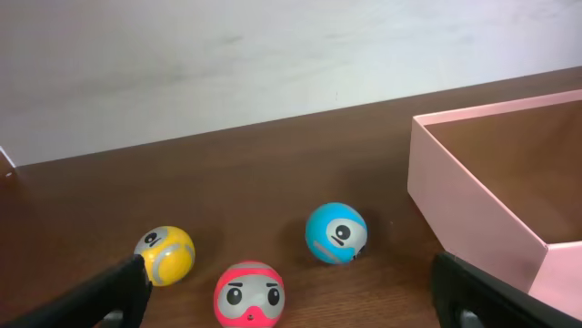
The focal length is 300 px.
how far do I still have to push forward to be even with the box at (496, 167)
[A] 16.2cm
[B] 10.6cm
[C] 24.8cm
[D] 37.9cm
C
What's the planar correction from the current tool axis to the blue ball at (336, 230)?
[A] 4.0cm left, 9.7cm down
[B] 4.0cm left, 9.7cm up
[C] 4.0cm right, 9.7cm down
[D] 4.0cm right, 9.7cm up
C
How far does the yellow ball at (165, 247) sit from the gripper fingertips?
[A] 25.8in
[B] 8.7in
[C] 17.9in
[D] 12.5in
B
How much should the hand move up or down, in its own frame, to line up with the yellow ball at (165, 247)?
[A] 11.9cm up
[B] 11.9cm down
B
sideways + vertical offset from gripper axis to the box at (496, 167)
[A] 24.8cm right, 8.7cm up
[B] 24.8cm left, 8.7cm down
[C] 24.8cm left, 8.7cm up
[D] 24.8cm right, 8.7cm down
D
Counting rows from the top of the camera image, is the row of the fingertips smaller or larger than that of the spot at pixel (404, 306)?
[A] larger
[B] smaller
B
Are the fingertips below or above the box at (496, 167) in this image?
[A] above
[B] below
B
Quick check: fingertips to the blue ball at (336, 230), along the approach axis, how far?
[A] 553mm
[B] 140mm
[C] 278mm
B
